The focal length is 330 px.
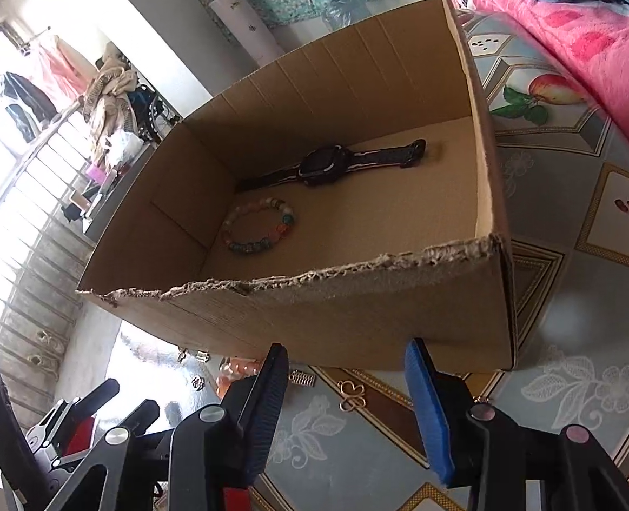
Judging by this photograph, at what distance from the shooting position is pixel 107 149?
1.647 m

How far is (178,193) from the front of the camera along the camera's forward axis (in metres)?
0.325

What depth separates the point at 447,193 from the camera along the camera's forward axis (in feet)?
0.715

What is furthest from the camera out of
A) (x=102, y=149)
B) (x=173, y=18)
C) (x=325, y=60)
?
(x=102, y=149)

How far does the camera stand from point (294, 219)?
0.296 metres

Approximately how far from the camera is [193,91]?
1672 mm

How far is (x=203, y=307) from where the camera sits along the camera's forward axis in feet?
0.448

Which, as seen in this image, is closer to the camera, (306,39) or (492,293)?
(492,293)

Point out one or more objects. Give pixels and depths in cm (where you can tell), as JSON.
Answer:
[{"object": "black watch", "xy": [341, 164], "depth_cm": 28.1}, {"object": "multicoloured bead bracelet", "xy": [258, 226]}, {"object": "box", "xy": [363, 307], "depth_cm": 9.8}]

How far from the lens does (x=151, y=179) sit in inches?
11.81

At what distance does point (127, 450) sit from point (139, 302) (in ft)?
0.382

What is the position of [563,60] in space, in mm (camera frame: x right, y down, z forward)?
(253, -212, 229)

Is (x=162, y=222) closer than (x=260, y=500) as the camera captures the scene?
No

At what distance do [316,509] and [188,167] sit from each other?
334mm

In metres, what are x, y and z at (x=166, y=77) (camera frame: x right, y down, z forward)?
(-0.876, -1.029, 1.592)

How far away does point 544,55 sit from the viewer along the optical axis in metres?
0.234

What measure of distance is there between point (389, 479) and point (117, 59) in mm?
2603

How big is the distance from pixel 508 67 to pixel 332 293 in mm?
306
